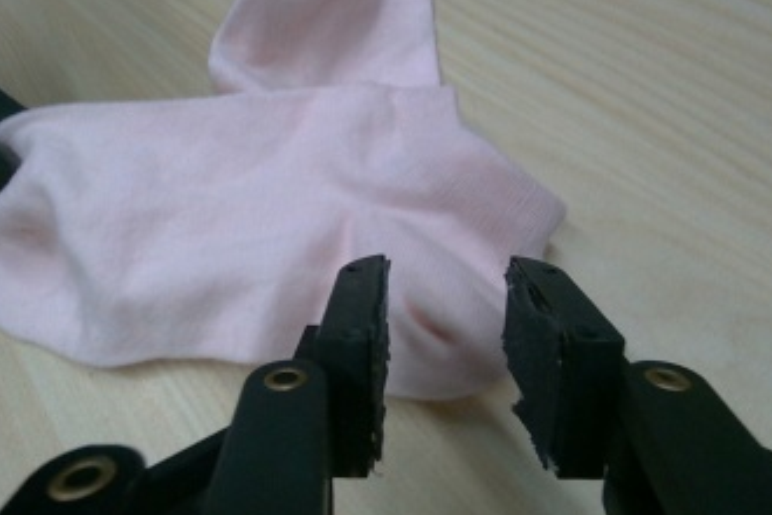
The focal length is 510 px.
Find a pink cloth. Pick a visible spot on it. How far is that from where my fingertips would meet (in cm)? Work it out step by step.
Where the fingertips would meet: at (444, 296), depth ~ 11.2 cm
Pink cloth: at (162, 242), depth ~ 13.4 cm
Ahead = object depth - fingertip depth = 13.4 - 11.2 = 2.2 cm
Right of the fingertips ~ -7.2 cm
Down from the fingertips ~ -1.3 cm
Distance = sqrt(ahead**2 + right**2 + down**2) = sqrt(2.2**2 + (-7.2)**2 + (-1.3)**2) = 7.6 cm
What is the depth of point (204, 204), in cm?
13.8
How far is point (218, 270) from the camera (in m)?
0.13
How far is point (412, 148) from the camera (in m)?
0.14
